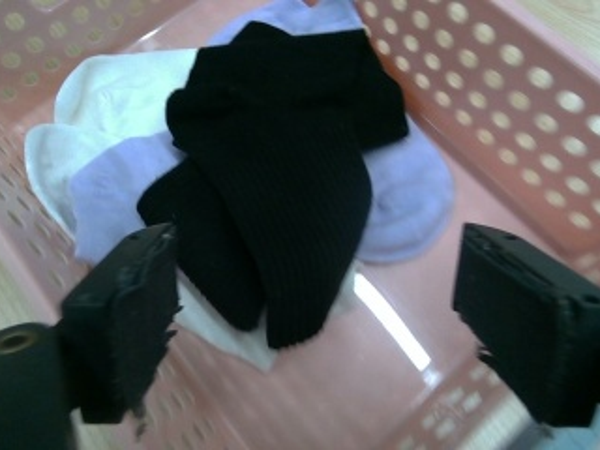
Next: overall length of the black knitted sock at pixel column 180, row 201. 75 millimetres.
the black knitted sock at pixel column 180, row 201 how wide 30 millimetres.
